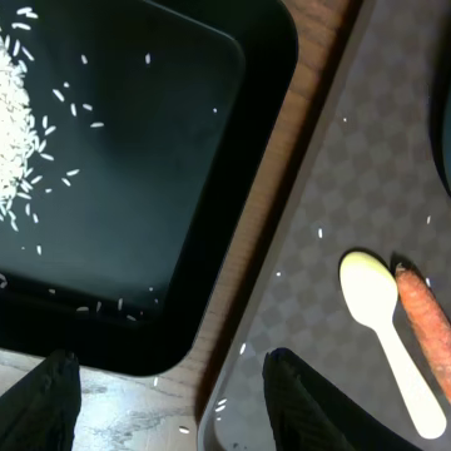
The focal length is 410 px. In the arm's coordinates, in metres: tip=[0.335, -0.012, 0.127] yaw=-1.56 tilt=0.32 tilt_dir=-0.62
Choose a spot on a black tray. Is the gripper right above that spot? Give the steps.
Black tray: pixel (133, 231)
Where the gripper would land: (120, 241)
Offset right in the picture ≈ 0.008 m
Offset up in the picture ≈ 0.006 m
Picture right, in the arm's axes = (cos(yaw), sin(yaw)) = (cos(-1.56), sin(-1.56)) = (0.011, -1.000)
Picture up, in the arm's axes = (-sin(yaw), cos(yaw)) = (1.000, 0.011)
Move = offset right · picture right + offset up · picture up = 0.008 · (0.011, -1.000) + 0.006 · (1.000, 0.011) = (0.006, -0.008) m
Target = tip + move = (0.335, -0.012) + (0.006, -0.008) = (0.341, -0.020) m
Distance to move = √(0.006² + (-0.008)²) = 0.010 m
Lined up (within 0.02 m)? 0.010 < 0.02, so yes
